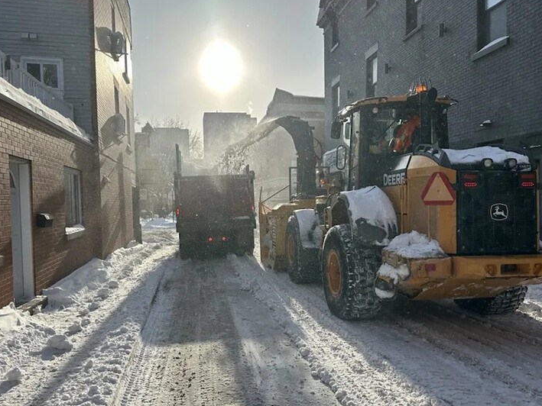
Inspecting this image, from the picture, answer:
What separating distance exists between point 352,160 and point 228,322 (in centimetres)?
280

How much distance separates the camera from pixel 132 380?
368 centimetres

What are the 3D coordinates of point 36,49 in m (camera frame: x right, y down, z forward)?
(-5.98, -3.91, 10.88)

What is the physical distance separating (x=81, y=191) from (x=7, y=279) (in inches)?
170

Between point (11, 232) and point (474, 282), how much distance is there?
5763mm

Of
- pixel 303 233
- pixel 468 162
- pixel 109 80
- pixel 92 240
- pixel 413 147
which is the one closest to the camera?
pixel 468 162

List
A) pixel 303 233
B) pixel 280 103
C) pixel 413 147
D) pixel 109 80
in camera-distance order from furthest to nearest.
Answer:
pixel 280 103 > pixel 109 80 > pixel 303 233 > pixel 413 147

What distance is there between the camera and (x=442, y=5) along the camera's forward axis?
36.3ft

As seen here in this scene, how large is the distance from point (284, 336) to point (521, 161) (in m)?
3.14

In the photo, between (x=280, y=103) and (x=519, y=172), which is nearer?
(x=519, y=172)

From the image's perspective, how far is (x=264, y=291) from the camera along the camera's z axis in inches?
289

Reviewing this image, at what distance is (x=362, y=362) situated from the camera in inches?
157

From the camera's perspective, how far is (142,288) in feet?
25.2

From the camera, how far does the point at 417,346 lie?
4412 mm

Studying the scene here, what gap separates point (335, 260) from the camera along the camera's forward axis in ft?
19.2

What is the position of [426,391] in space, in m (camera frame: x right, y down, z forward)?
(1.22, 1.48, 3.37)

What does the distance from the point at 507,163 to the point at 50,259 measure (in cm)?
684

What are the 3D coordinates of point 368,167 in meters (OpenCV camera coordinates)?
(1.31, -0.48, 5.91)

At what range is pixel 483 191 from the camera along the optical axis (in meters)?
4.52

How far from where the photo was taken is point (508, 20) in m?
8.87

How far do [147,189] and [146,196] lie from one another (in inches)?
88.4

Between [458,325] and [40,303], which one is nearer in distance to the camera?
[458,325]

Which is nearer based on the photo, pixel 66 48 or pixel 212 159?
pixel 66 48
